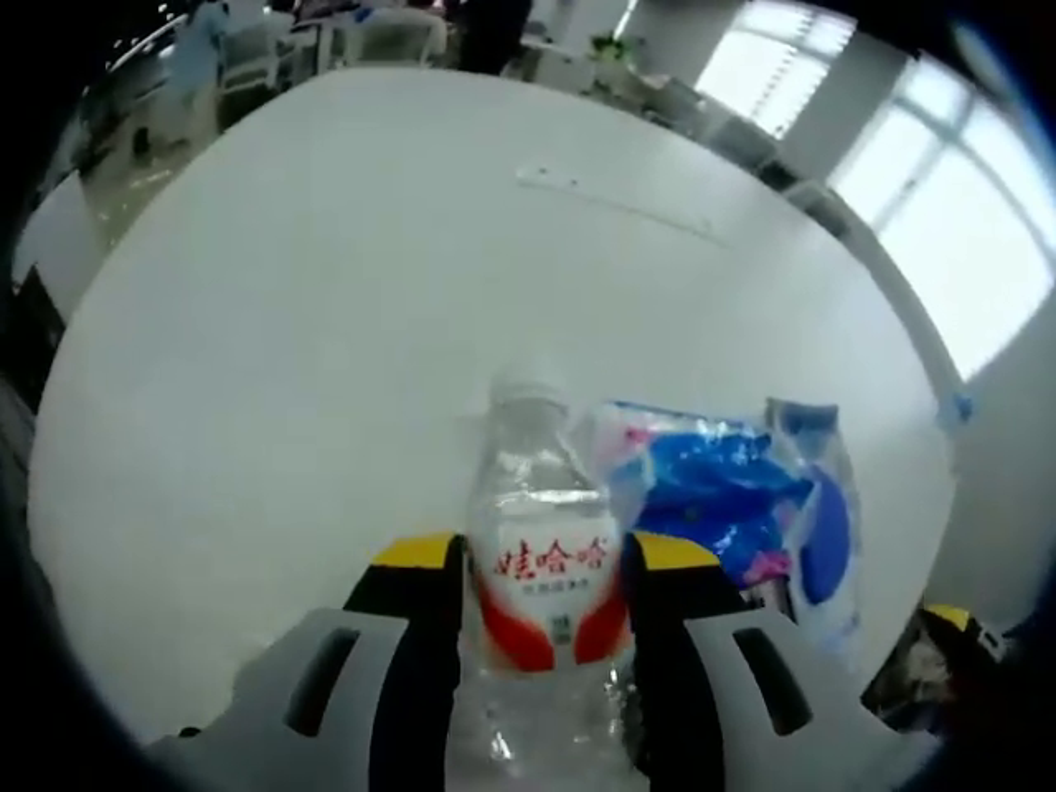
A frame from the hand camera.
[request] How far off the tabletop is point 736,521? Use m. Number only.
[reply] 0.016
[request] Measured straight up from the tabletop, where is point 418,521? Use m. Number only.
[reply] 0.000
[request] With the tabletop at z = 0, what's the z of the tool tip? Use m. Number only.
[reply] 0.023
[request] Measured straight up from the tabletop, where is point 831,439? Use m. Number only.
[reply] 0.018
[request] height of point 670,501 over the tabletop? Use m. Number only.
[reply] 0.021
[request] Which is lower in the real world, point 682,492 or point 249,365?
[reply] point 249,365
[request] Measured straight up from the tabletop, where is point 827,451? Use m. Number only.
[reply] 0.015
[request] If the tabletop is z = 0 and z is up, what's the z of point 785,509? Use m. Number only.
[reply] 0.024
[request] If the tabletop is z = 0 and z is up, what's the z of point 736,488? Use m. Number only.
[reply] 0.028
